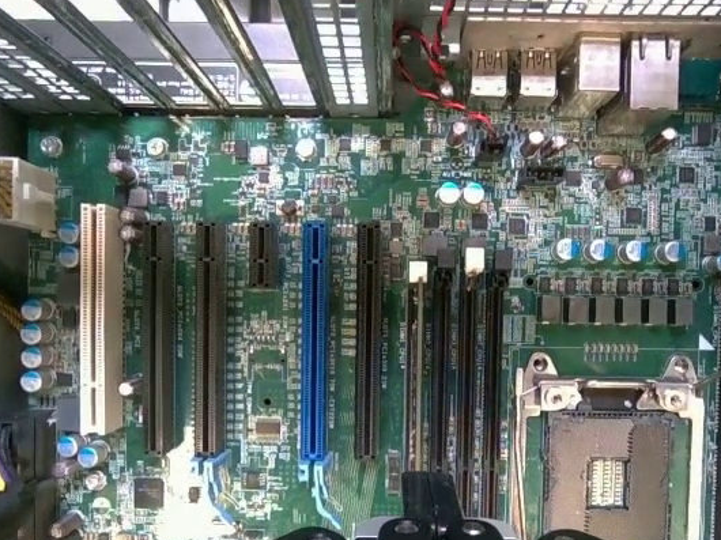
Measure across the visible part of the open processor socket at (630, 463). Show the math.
Real size ≈ 6.3 cm
Edges: (544, 463), (702, 463)
Apparent size = 702 - 544 = 158 px
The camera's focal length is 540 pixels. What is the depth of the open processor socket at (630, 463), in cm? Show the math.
Depth = focal length × real size / apparent size = 540 × 6.3 / 158 = 21.5 cm
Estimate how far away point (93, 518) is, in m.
0.21
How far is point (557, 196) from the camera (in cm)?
20.9
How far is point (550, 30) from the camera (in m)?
0.18
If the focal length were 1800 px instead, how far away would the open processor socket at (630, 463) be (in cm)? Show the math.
Depth = focal length × real size / apparent size = 1800 × 6.3 / 158 = 71.8 cm
